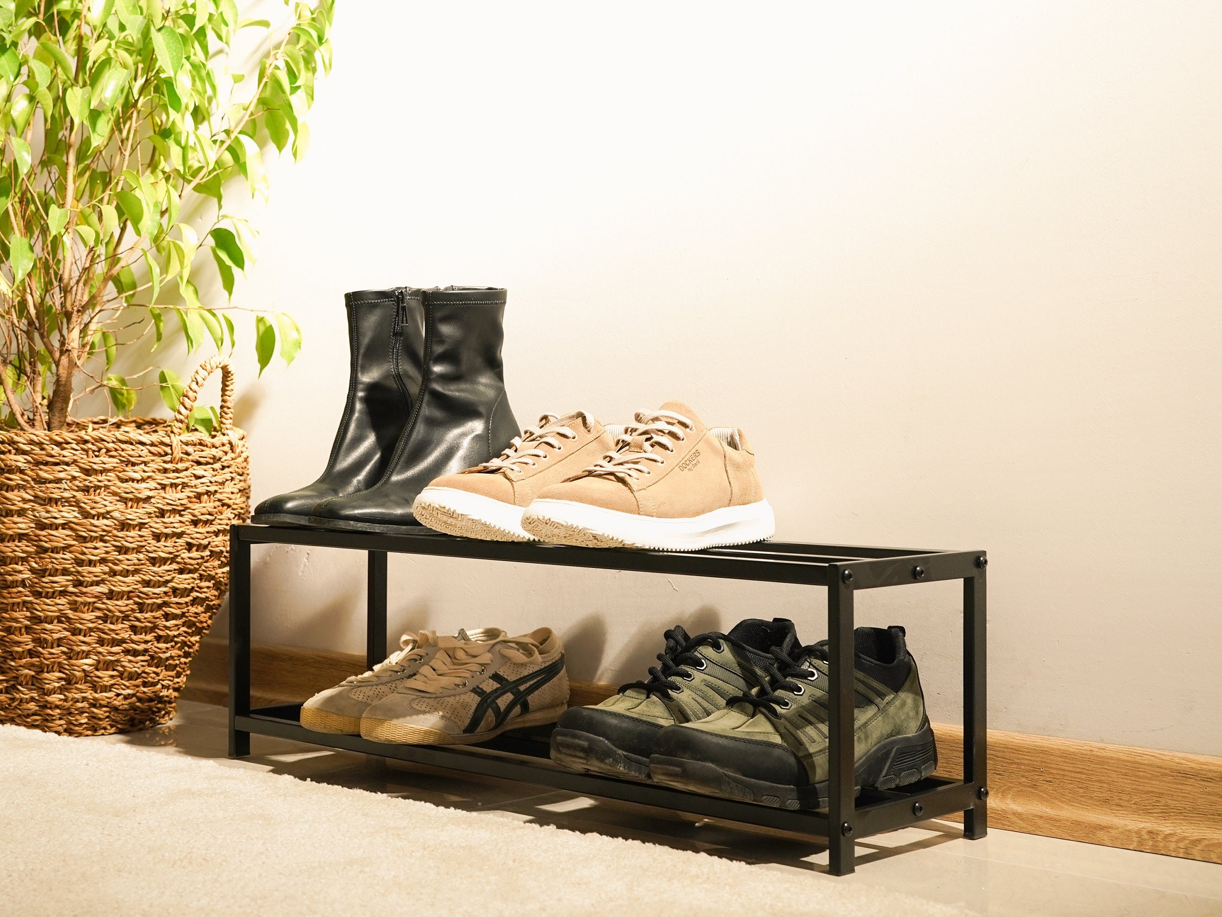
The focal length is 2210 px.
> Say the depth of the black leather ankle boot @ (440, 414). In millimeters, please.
Depth: 2264 millimeters.
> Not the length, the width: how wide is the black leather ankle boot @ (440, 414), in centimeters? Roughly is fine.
10 centimeters or so.
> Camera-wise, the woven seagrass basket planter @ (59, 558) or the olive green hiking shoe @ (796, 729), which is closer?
That's the olive green hiking shoe.
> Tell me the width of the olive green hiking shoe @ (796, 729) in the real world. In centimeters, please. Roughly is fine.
Probably around 13 centimeters.
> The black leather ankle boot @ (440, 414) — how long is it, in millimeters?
Roughly 277 millimeters.
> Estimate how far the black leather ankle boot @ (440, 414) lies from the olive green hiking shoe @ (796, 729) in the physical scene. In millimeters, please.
Roughly 556 millimeters in a straight line.
